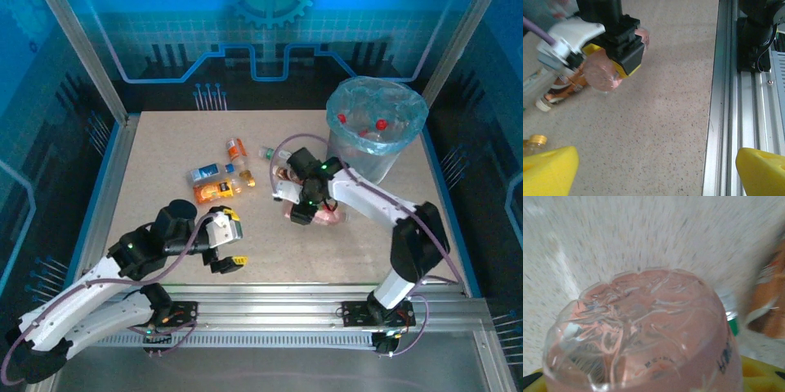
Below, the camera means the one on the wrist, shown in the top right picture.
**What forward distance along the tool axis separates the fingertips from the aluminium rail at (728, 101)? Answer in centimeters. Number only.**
23.8

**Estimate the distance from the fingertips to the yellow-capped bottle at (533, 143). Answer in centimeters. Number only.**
33.2

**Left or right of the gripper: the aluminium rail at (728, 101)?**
right

